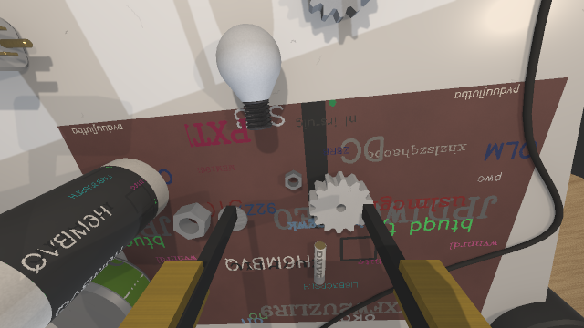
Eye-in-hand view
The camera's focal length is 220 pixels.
Input: need to line up on the battery, how much each way
Answer in centimetres. No need to be exact.
Output: right: 2; down: 7
Input: Which way is the can from the gripper, left or right?
Output: left
Input: How far to the side of the end effector does the spot at pixel (248, 189) lie? Answer in centimetres. No need to be exact.
Output: left: 4
Input: Estimate the left/right move needed to align the gripper with the bottle. Answer in centimetres. No need to be exact.
Output: left: 11
